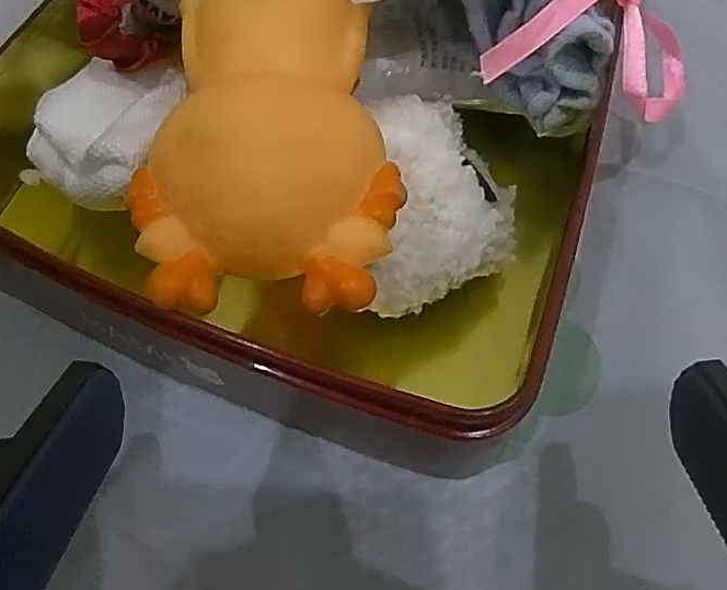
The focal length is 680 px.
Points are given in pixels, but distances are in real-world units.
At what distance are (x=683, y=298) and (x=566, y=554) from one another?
0.084 metres

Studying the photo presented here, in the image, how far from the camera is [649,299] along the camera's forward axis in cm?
18.8

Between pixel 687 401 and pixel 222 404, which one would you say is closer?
pixel 687 401

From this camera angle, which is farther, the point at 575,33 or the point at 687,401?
the point at 575,33

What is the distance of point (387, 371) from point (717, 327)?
99 mm

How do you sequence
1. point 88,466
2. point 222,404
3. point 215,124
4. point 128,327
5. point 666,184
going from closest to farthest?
point 88,466
point 215,124
point 128,327
point 222,404
point 666,184

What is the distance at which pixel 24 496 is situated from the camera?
0.247 ft

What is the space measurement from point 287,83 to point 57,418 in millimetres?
84

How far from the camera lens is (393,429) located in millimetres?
164

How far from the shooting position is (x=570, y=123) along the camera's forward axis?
185 millimetres

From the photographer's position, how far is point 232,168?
12.9 centimetres

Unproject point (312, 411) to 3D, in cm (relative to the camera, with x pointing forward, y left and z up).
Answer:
(16.7, 1.3, -2.9)

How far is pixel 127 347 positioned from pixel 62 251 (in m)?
0.045

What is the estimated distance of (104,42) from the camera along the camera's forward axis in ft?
0.552

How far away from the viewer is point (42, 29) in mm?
192

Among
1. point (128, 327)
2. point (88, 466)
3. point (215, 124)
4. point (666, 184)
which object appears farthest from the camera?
point (666, 184)

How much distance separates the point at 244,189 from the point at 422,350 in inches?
2.99

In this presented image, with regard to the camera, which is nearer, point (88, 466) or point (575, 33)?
point (88, 466)

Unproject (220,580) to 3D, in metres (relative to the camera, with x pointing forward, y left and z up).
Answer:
(0.159, 0.036, -0.074)

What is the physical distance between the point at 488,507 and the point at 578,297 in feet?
0.220

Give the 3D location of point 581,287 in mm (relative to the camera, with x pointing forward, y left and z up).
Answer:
(192, -64, 1)

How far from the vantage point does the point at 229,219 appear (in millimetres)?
131

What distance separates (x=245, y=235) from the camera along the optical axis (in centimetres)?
13.1
